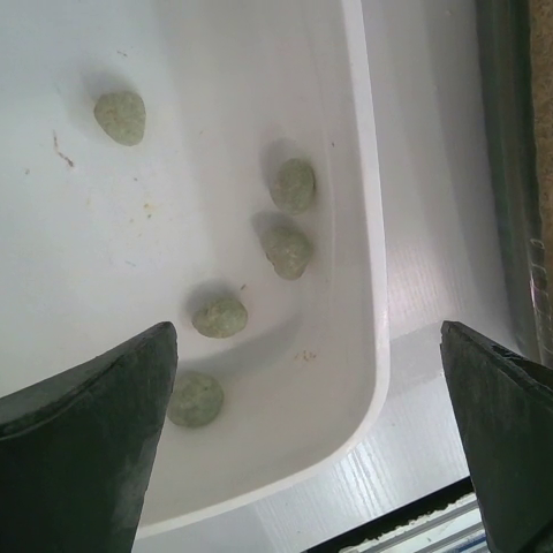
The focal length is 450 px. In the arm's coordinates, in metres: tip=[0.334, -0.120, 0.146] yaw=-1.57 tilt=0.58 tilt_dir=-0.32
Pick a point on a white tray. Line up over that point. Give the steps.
White tray: at (84, 241)
Where the gripper would land: (266, 242)
Gap right in the image ≈ -0.100 m
Gap up in the image ≈ 0.006 m
Image right, in the arm's axes = (cos(yaw), sin(yaw)) = (cos(-1.57), sin(-1.57)) = (0.001, -1.000)
Image up, in the arm's axes = (-sin(yaw), cos(yaw)) = (1.000, 0.001)
Move = gap right × image right + gap up × image up = -0.100 × (0.001, -1.000) + 0.006 × (1.000, 0.001) = (0.006, 0.100) m
Goal = tip + move = (0.334, -0.120) + (0.006, 0.100) = (0.340, -0.020) m
Distance to move = √(0.006² + 0.100²) = 0.100 m
Lined up before moving (within 0.02 m)? 0.100 ≥ 0.02, so no
